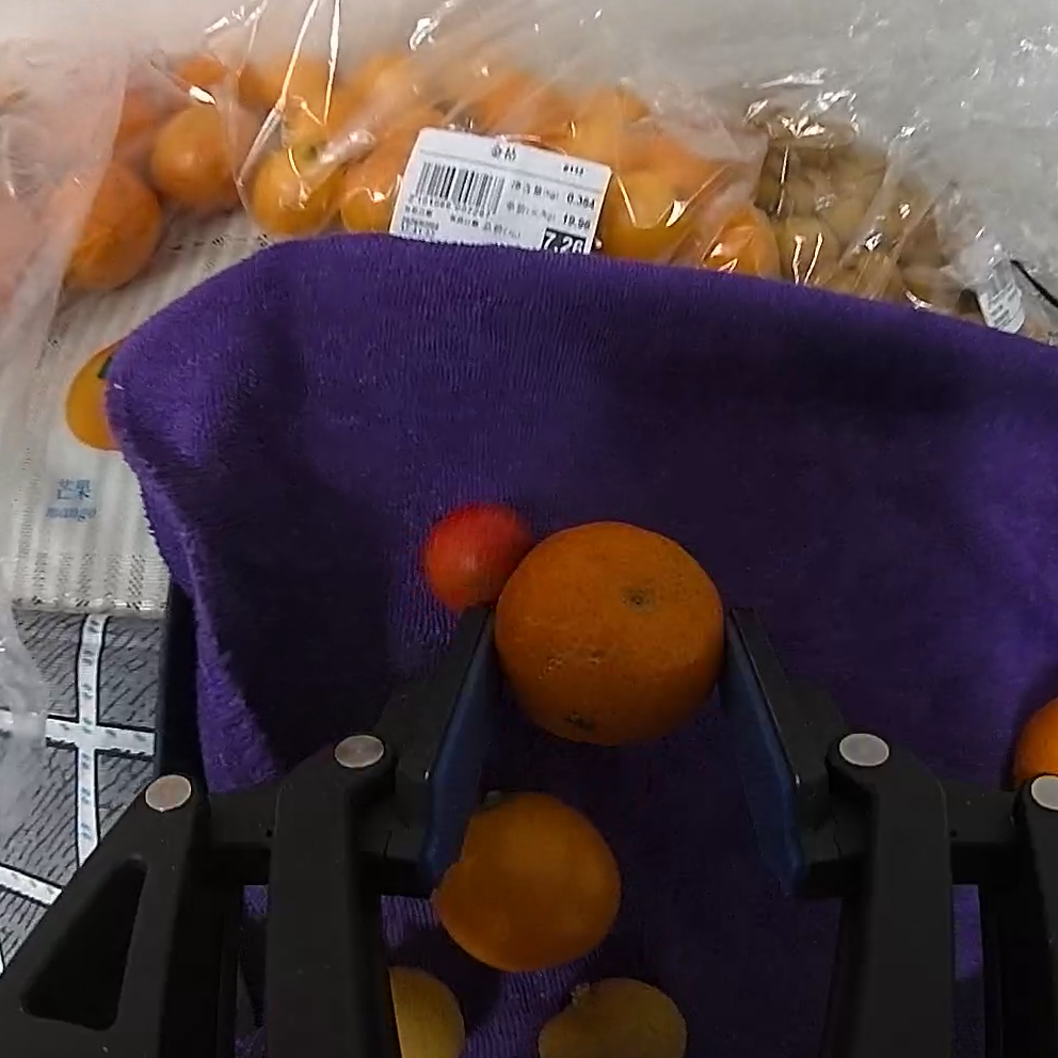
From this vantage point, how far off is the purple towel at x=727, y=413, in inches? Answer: 6.6 in
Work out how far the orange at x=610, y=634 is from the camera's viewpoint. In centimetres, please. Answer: 10.1 cm
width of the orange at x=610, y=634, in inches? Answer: 1.5 in
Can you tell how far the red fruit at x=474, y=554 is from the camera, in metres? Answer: 0.121 m
